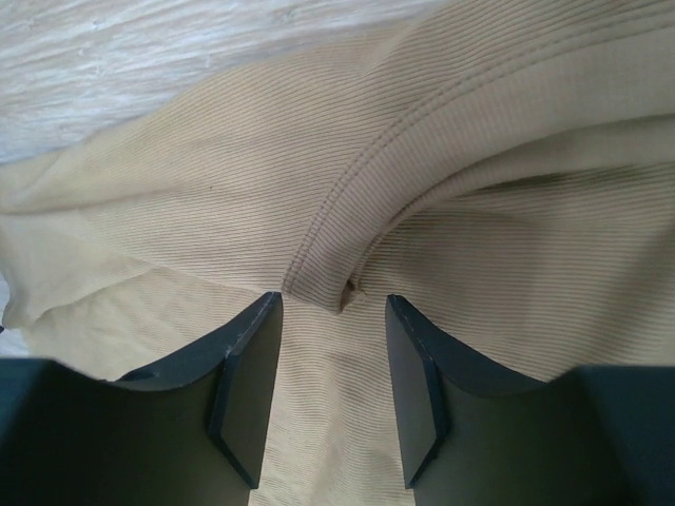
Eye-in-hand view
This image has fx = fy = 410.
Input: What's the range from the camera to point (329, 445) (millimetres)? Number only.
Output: 200
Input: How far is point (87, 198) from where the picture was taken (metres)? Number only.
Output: 0.250
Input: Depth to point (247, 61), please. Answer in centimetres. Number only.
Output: 17.2
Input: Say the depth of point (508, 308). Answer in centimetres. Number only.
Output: 14.1
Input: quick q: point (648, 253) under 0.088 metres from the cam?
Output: Nope.
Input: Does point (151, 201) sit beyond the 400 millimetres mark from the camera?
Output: Nope.
